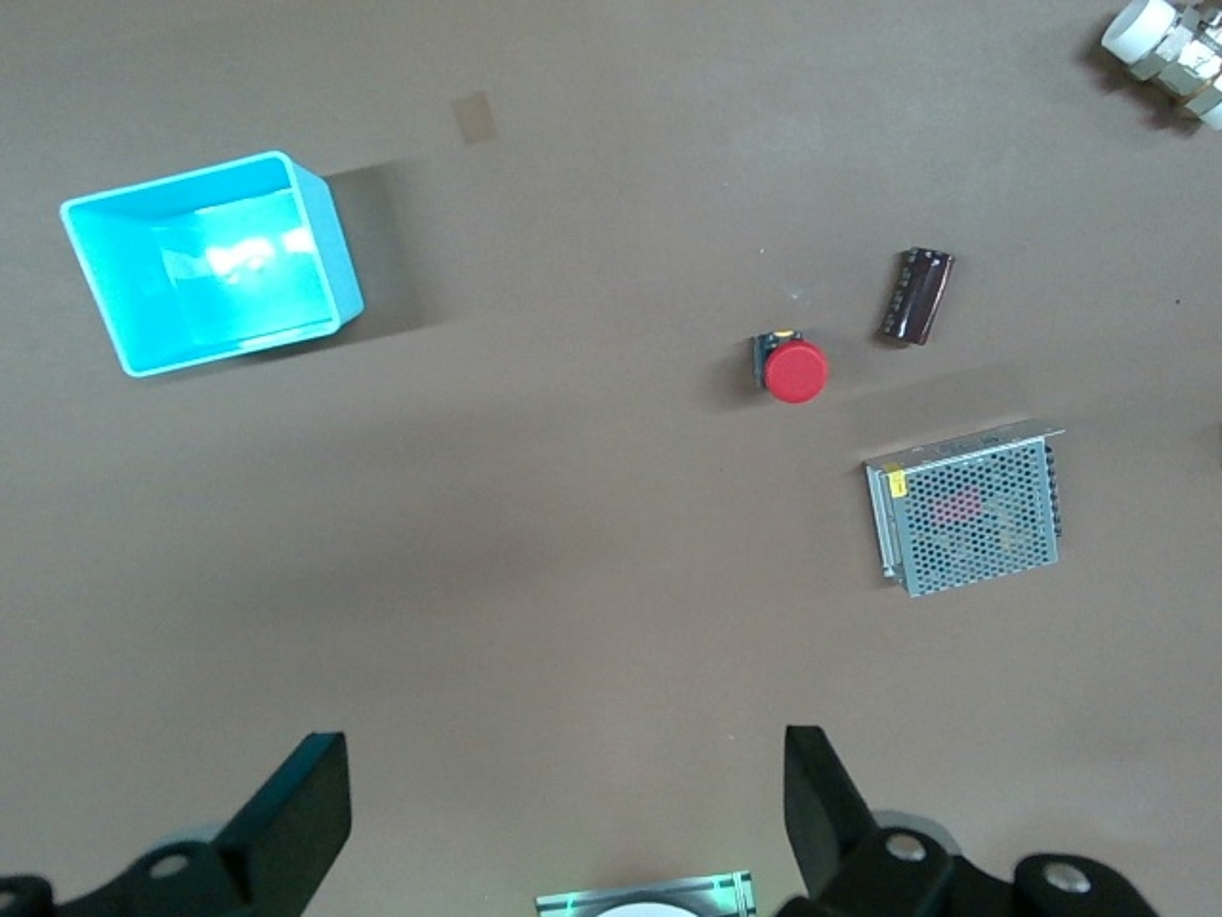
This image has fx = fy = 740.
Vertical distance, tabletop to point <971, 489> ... 3 cm
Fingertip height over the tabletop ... 39 cm
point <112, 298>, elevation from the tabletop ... 6 cm
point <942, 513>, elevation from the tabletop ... 3 cm
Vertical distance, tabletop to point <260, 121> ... 0 cm
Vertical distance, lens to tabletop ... 53 cm
